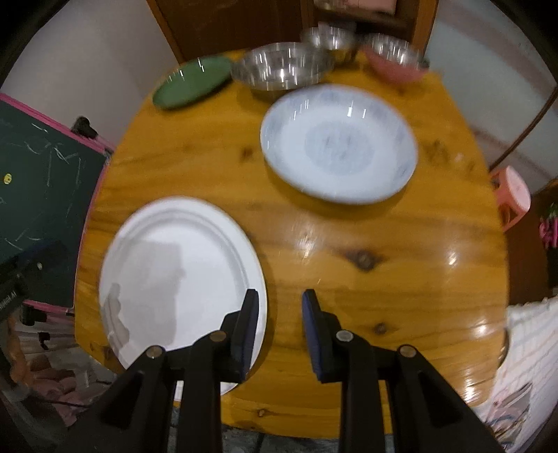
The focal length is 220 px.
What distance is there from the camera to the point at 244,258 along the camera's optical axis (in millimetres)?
192

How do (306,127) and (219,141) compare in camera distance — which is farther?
(219,141)

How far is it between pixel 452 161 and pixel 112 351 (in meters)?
0.550

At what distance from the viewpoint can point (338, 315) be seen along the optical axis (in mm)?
188

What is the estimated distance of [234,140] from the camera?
0.843ft

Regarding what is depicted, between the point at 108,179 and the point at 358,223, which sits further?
the point at 108,179

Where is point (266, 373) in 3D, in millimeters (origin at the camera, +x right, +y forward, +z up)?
(-13, 180, -130)

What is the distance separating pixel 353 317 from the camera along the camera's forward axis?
18.5cm

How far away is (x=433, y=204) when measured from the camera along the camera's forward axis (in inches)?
8.01

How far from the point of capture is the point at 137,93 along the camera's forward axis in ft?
2.514

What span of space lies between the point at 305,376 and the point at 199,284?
0.463ft

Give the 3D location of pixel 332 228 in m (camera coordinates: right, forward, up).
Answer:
(0.053, 0.211, 0.011)

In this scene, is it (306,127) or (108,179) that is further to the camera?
(108,179)

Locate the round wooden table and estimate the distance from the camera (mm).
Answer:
[384, 244], 200 mm

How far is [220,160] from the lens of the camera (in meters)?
0.251

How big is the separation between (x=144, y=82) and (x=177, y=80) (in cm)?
91.6

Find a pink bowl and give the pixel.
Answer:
(398, 71)

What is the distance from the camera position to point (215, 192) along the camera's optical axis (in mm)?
238

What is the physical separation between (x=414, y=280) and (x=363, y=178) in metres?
0.121
